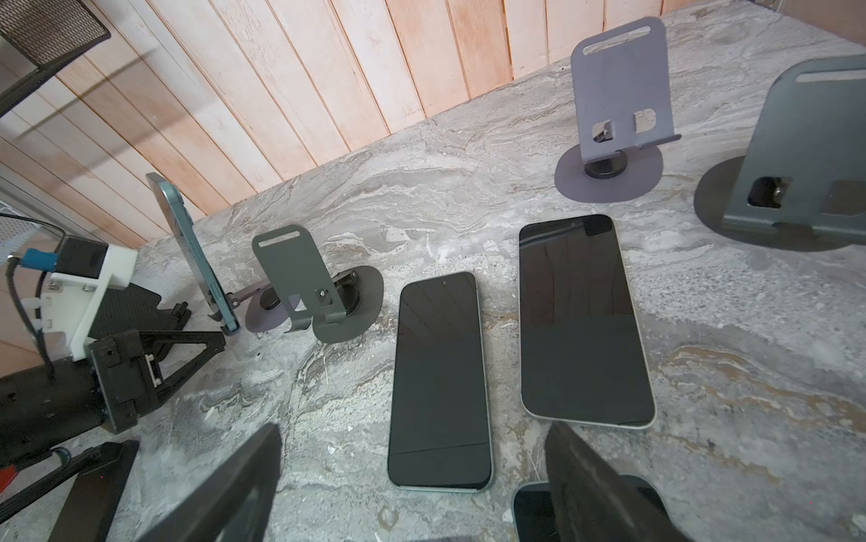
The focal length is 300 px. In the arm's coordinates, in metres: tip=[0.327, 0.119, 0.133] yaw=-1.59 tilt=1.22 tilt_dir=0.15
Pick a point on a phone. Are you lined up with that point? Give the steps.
Phone: pixel (440, 452)
Spot straight below the gripper: (494, 490)
Offset right in the picture ~ -0.029 m
Offset up in the picture ~ 0.018 m
Picture right, in the arm's axes = (cos(yaw), sin(yaw)) = (cos(-1.59), sin(-1.59)) = (-0.019, -1.000)
Picture up, in the arm's axes = (-sin(yaw), cos(yaw)) = (1.000, -0.019)
Move = offset right * picture right + offset up * picture up = -0.029 * (-0.019, -1.000) + 0.018 * (1.000, -0.019) = (0.019, 0.029) m
Target = tip + move = (0.327, 0.119) + (0.019, 0.029) = (0.346, 0.148) m
Length of the move = sqrt(0.019**2 + 0.029**2) = 0.035 m
Lined up (within 0.02 m)? 0.035 >= 0.02, so no
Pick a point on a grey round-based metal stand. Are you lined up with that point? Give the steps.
Grey round-based metal stand: pixel (338, 332)
Spot straight below the gripper: (494, 490)
Offset right in the picture ~ -0.126 m
Offset up in the picture ~ 0.125 m
Picture right, in the arm's axes = (cos(yaw), sin(yaw)) = (cos(-1.59), sin(-1.59)) = (-0.019, -1.000)
Picture up, in the arm's axes = (-sin(yaw), cos(yaw)) = (1.000, -0.019)
Move = offset right * picture right + offset up * picture up = -0.126 * (-0.019, -1.000) + 0.125 * (1.000, -0.019) = (0.127, 0.124) m
Target = tip + move = (0.327, 0.119) + (0.127, 0.124) = (0.454, 0.243) m
Length of the move = sqrt(0.127**2 + 0.124**2) = 0.177 m
Lined up (within 0.02 m)? 0.177 >= 0.02, so no
